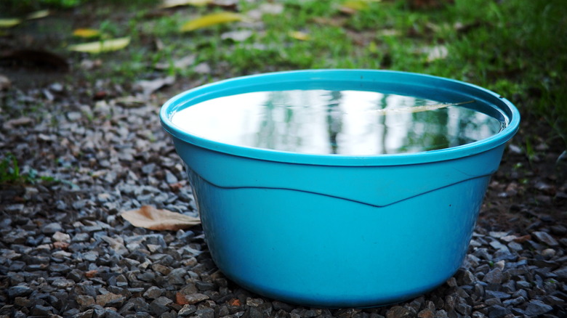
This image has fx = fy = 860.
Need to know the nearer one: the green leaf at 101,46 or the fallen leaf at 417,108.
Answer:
the fallen leaf
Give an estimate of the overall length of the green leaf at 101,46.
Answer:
13.7 centimeters
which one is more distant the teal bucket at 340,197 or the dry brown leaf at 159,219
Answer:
the dry brown leaf
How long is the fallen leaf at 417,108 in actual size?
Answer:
13.2 centimeters
